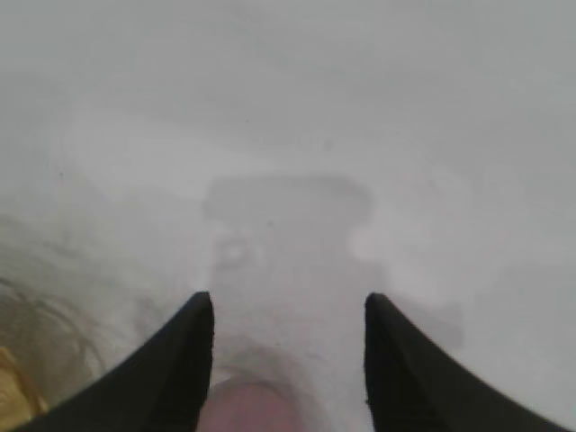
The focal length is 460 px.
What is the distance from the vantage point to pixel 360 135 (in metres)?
0.25

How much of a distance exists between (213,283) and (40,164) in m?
0.11

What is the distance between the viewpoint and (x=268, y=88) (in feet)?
0.81

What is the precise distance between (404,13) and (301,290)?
0.16 m

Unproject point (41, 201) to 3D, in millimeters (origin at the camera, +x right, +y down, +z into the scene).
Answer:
(-130, -3, 243)

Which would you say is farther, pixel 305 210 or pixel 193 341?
pixel 305 210

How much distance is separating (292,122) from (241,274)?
84mm

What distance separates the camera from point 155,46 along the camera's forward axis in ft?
0.82

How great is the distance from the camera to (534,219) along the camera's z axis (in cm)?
24.2

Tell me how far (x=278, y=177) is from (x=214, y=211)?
3.8 centimetres

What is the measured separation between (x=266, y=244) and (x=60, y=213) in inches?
4.27

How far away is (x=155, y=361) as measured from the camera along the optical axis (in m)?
0.09

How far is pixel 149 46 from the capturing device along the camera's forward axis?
250mm

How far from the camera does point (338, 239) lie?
0.24m

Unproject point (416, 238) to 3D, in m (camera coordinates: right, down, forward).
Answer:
(0.065, 0.017, 0.241)

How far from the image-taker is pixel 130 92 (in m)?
0.25

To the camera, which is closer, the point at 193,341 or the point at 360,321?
the point at 193,341

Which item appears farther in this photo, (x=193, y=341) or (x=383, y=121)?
(x=383, y=121)

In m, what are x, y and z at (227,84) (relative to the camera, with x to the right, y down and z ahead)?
(-0.034, -0.066, 0.248)

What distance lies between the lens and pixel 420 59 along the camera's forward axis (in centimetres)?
24.9

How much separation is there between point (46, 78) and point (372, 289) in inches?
8.10
